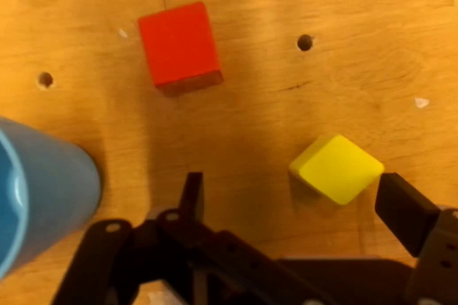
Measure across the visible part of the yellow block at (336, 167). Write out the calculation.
Real size ≈ 3.2 cm
Endpoints: (319, 192), (353, 143)
Size in pixels = sqrt((353 - 319)^2 + (192 - 143)^2) = 60 px
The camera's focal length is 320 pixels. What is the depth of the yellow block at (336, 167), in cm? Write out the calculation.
Depth = focal length * real size / size in pixels = 320 * 3.2 / 60 = 17.1 cm
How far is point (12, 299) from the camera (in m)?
0.205
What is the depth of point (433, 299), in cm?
7.2
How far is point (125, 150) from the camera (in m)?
0.204
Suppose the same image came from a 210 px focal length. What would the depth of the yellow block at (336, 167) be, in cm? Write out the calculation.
Depth = focal length * real size / size in pixels = 210 * 3.2 / 60 = 11.2 cm
